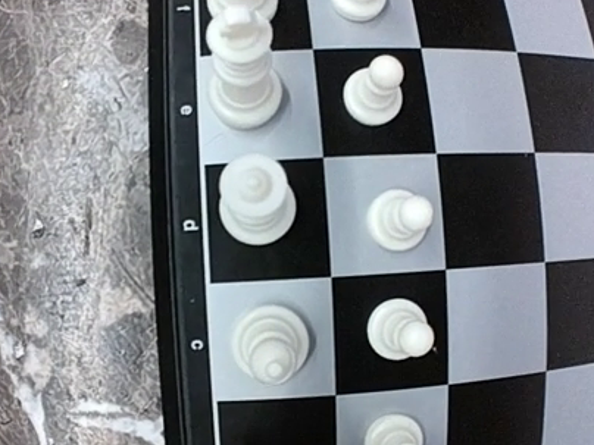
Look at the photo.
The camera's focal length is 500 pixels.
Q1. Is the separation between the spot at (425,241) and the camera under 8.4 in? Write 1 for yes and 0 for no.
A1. 1

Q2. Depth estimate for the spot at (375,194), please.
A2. 5.2 in

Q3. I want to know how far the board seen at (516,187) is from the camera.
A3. 5.3 in

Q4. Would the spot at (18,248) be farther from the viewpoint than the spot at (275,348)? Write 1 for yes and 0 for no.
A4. 1

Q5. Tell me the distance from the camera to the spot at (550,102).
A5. 5.5 in

